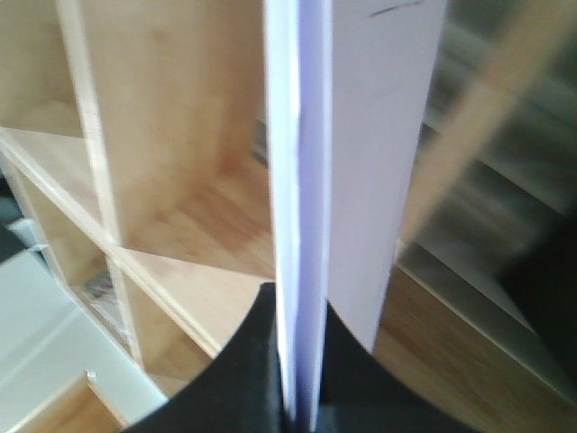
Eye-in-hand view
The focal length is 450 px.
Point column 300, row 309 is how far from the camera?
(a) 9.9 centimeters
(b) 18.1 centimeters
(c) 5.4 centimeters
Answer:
a
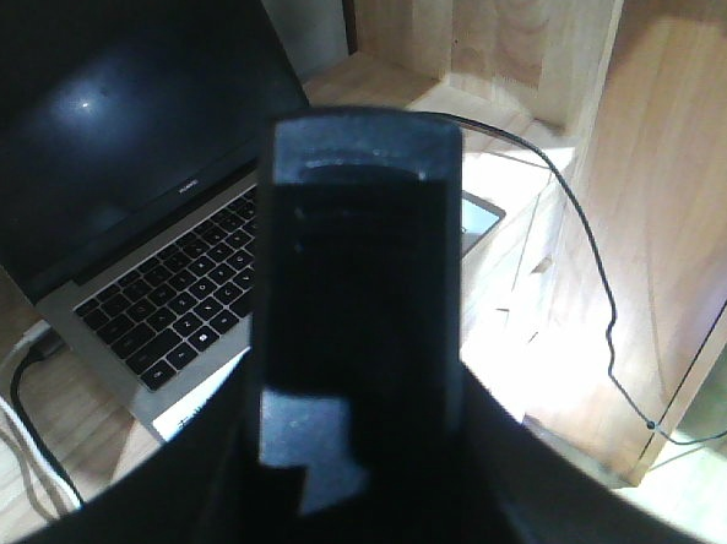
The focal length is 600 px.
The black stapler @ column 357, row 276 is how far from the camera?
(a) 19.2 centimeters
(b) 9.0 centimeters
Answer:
b
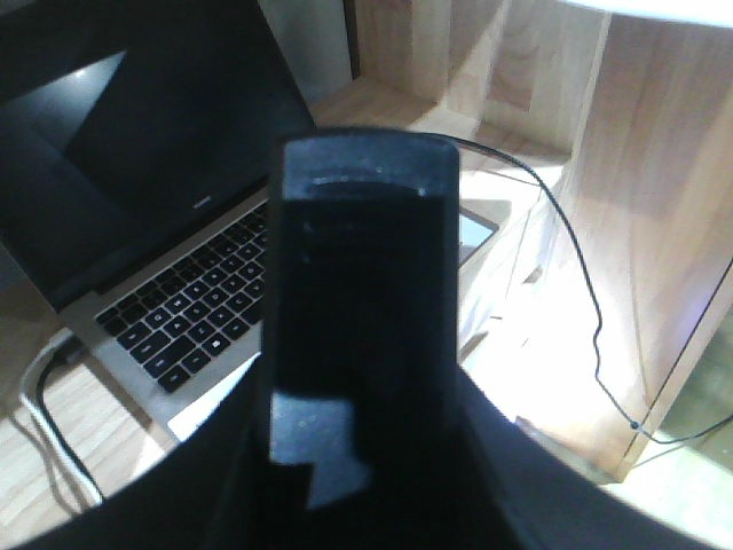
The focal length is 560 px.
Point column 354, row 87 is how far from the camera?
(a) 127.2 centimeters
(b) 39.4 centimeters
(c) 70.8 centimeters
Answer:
c
